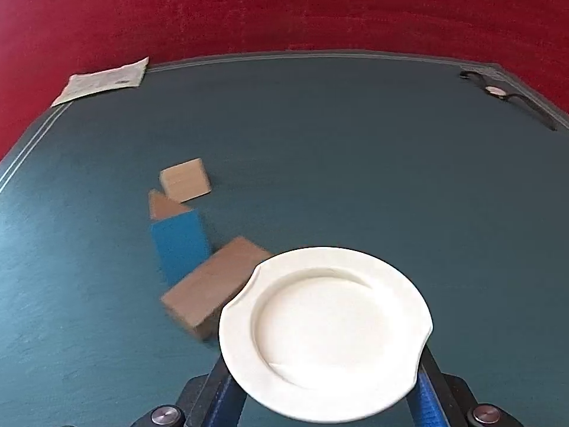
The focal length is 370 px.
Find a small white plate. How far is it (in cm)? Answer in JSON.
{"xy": [325, 334], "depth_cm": 11.2}
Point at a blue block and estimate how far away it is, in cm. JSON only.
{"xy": [181, 242], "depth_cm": 19.5}
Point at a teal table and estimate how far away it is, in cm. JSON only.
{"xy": [446, 189], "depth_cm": 27.8}
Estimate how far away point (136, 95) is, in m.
0.398
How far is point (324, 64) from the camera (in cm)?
48.5
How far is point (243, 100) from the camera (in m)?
0.381
